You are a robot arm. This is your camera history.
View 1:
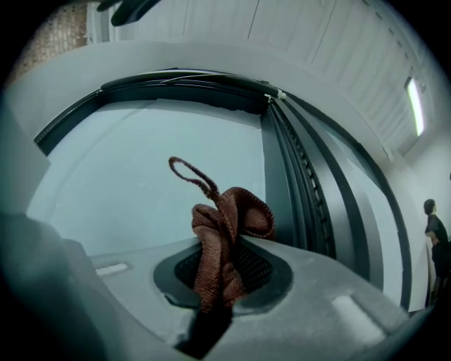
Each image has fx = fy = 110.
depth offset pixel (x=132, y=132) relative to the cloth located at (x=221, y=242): 11.2 cm.
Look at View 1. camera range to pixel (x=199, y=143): 20.7 cm.
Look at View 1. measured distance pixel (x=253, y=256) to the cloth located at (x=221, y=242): 2.8 cm.
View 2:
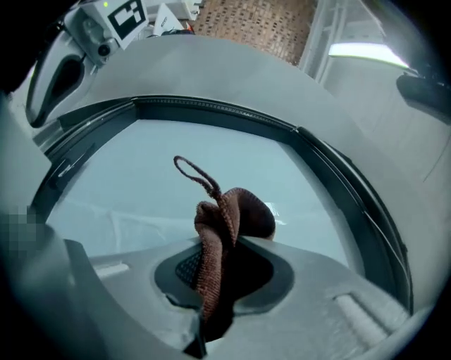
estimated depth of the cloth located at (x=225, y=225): 8.6 cm.
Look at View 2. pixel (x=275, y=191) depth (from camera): 22.9 cm.
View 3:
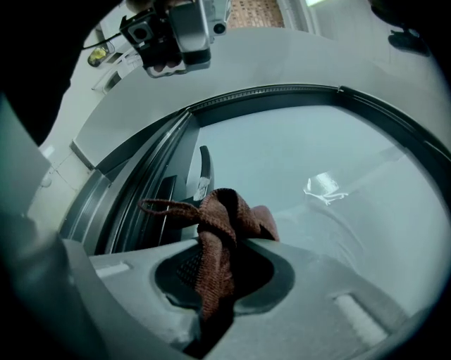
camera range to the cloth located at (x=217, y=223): 8.3 cm.
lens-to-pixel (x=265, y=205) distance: 12.8 cm.
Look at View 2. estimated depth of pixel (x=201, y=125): 40.2 cm.
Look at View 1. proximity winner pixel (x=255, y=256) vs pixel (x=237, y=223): Pixel (x=255, y=256).
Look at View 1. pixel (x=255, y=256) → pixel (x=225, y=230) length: 3.2 cm.
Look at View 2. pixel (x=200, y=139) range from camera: 31.7 cm.
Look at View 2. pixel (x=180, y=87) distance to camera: 36.2 cm.
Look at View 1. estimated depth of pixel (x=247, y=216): 9.1 cm.
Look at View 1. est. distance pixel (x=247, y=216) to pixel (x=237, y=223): 1.2 cm.
